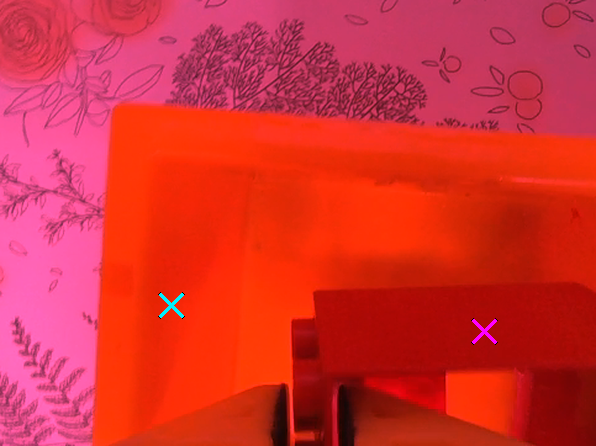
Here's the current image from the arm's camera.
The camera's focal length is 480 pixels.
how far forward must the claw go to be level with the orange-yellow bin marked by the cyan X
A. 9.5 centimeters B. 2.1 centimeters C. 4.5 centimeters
B
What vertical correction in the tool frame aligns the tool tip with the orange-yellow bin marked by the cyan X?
up by 1.0 centimeters
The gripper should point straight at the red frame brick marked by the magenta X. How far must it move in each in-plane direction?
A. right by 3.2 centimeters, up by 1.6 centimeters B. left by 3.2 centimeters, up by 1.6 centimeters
A
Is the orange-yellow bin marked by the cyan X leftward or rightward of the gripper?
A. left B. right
A
